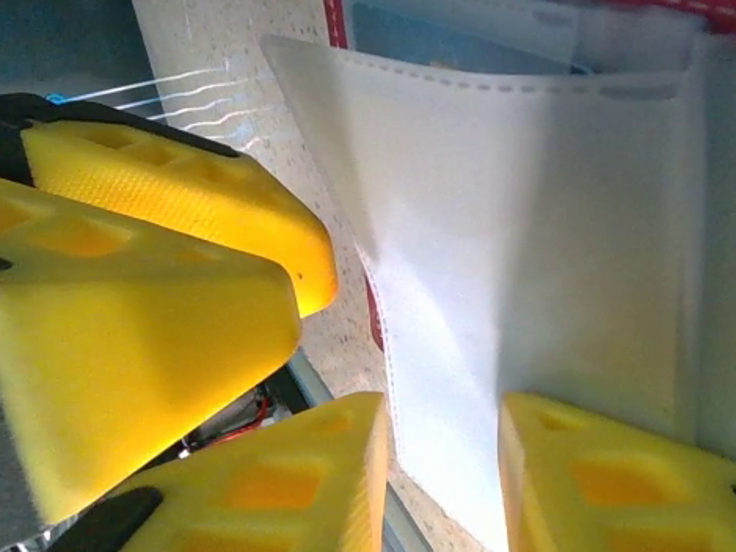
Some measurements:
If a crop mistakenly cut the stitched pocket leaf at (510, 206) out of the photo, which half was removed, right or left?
Right
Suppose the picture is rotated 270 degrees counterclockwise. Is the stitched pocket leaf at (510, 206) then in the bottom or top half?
Bottom
